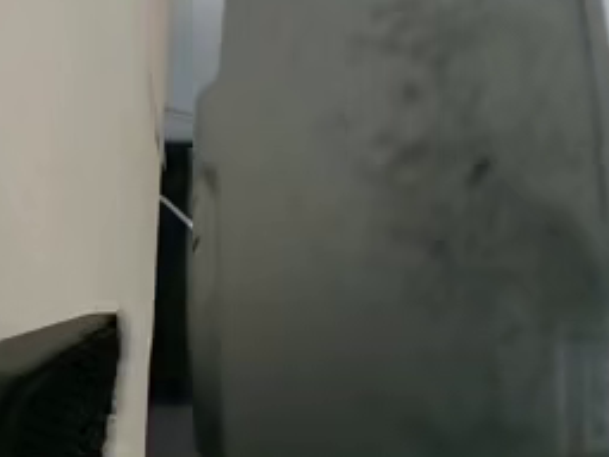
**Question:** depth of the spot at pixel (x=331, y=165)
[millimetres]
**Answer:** 81 millimeters.

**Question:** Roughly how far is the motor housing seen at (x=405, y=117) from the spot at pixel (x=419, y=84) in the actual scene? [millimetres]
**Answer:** 4 millimeters.

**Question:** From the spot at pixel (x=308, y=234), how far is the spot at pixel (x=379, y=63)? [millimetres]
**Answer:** 18 millimeters.

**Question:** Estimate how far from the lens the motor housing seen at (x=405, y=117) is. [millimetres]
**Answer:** 82 millimeters.

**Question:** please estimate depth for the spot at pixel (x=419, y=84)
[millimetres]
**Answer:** 83 millimeters.

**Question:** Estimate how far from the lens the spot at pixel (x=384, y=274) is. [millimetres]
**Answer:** 77 millimeters.

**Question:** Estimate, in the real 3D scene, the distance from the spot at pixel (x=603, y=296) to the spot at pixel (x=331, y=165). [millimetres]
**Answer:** 25 millimeters.

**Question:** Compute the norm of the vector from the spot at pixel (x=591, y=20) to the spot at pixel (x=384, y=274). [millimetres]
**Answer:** 32 millimeters.

